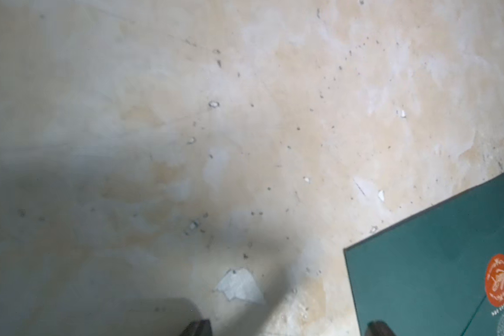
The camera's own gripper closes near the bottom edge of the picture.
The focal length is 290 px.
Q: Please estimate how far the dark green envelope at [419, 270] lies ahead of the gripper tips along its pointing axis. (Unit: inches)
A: 2.0
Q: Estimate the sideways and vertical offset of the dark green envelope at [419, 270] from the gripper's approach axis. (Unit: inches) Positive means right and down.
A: +2.6, +0.9
